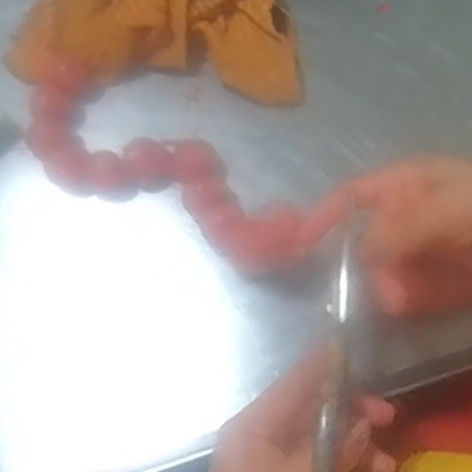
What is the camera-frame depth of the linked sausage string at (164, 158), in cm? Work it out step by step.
Edges: (33, 95), (315, 245)
True size across the line of sight: about 26.1 cm
Size in pixels = sqrt((315 - 33)^2 + (245 - 95)^2) = 319 px
Focal length: about 670 px
Depth = focal length * true size / size in pixels = 670 * 26.1 / 319 = 54.8 cm
